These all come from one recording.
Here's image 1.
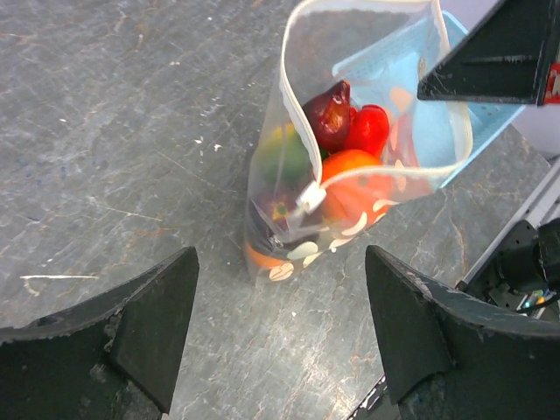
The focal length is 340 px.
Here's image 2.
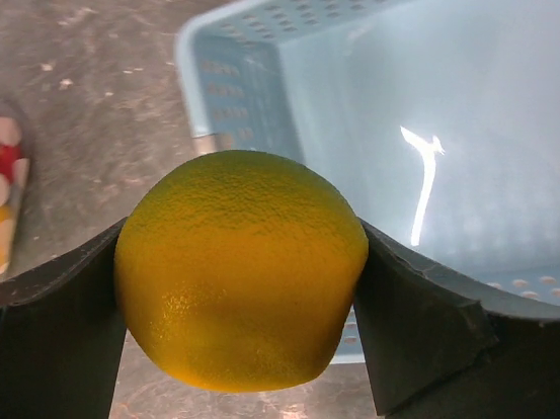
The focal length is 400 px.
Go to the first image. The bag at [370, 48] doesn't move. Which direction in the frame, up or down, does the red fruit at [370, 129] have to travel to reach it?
up

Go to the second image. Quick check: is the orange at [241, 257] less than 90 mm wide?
yes

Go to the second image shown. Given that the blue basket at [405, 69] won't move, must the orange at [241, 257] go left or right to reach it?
right

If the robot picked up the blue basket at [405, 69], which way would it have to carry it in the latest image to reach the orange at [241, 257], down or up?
down

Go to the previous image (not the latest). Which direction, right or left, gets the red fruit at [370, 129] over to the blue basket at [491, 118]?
right

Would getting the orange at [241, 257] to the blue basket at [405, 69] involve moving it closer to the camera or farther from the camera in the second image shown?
farther

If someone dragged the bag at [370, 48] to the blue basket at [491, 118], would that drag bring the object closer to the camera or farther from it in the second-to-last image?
farther

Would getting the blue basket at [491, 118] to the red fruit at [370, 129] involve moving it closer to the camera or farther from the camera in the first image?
closer

